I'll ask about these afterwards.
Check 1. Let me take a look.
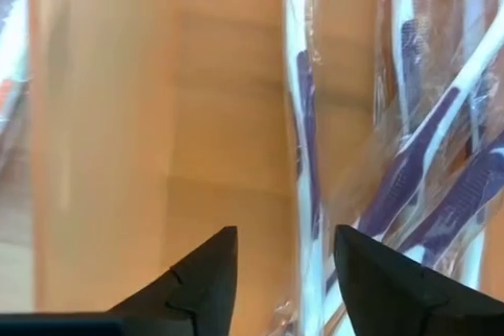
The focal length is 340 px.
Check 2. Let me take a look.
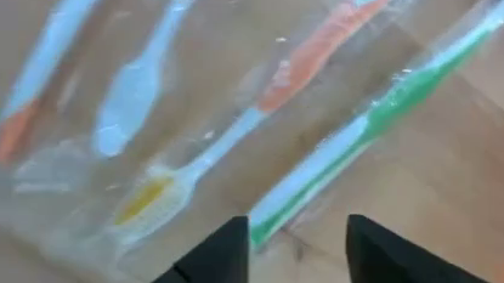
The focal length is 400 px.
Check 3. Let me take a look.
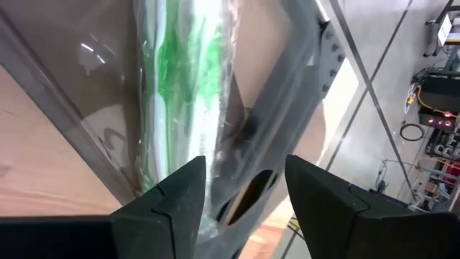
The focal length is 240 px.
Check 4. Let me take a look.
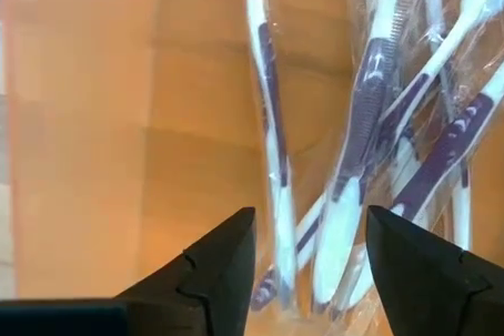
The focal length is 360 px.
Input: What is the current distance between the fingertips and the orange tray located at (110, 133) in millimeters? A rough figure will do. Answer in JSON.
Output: {"result_mm": 105}
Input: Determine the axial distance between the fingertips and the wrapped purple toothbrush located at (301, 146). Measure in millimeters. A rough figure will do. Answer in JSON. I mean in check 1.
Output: {"result_mm": 27}
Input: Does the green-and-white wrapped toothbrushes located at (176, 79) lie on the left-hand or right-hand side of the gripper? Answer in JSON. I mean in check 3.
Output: {"result": "left"}
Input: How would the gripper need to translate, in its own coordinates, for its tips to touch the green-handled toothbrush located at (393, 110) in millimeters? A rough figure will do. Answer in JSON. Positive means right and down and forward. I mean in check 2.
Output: {"right_mm": 37, "down_mm": -23, "forward_mm": 56}
